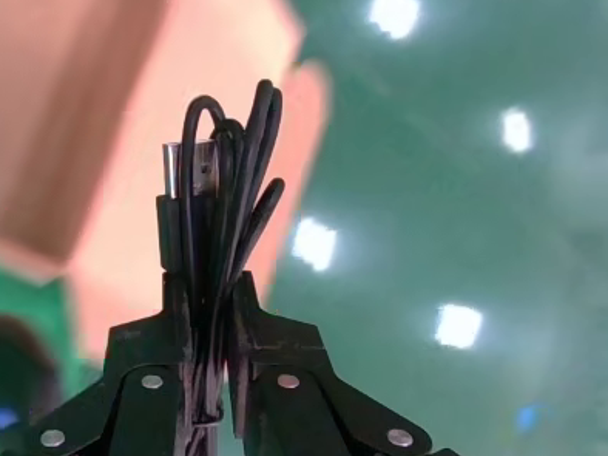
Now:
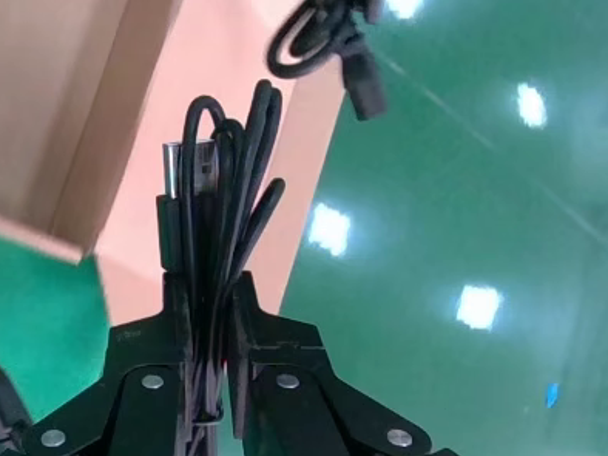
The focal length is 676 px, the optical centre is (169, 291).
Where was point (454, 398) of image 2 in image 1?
[429, 419]
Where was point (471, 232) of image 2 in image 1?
[450, 257]
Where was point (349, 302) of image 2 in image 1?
[326, 322]
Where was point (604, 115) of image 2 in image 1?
[586, 144]
